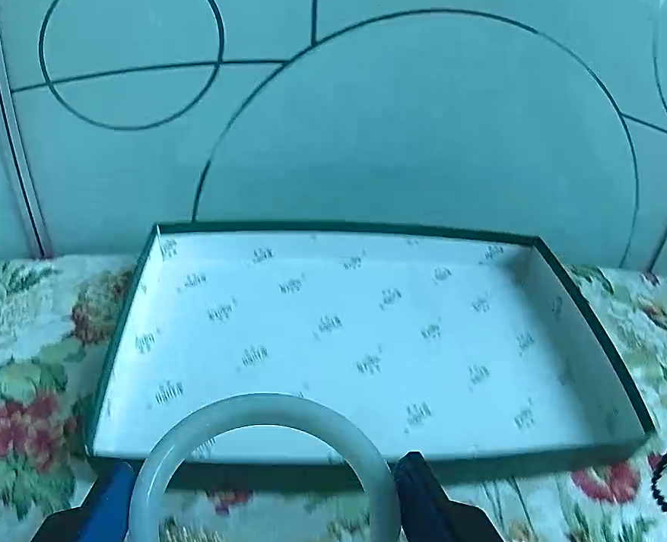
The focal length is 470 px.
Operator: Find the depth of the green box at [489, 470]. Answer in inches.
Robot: Roughly 8.8in.
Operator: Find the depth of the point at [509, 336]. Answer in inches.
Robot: Roughly 13.3in.
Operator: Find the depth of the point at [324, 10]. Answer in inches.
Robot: Roughly 12.8in.
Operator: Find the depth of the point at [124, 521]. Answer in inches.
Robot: Roughly 3.6in.
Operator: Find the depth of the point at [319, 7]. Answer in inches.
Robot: Roughly 12.7in.
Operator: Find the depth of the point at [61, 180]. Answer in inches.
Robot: Roughly 14.5in.
